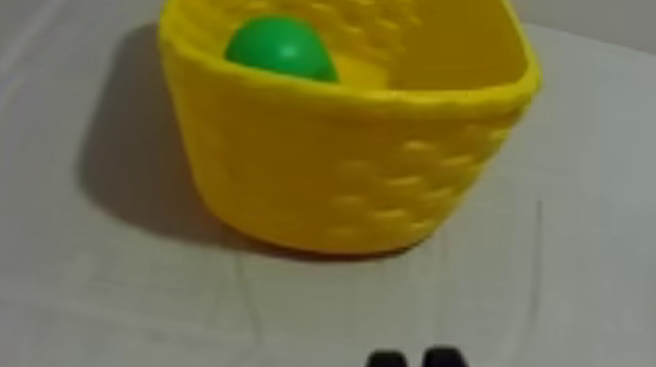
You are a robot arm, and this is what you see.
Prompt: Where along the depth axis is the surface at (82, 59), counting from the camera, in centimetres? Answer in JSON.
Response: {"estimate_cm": 51.9}

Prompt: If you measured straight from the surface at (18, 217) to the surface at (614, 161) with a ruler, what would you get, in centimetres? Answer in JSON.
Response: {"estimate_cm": 41.3}

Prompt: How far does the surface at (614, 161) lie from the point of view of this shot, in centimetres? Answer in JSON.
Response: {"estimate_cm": 53.9}

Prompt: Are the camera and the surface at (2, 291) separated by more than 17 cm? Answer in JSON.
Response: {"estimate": true}

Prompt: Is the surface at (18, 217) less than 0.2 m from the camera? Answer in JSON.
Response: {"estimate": false}

